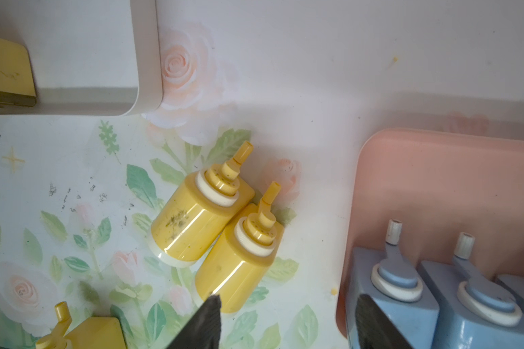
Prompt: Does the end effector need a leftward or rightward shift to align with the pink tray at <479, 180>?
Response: right

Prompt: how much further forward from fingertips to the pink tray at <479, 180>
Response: approximately 12.2 cm

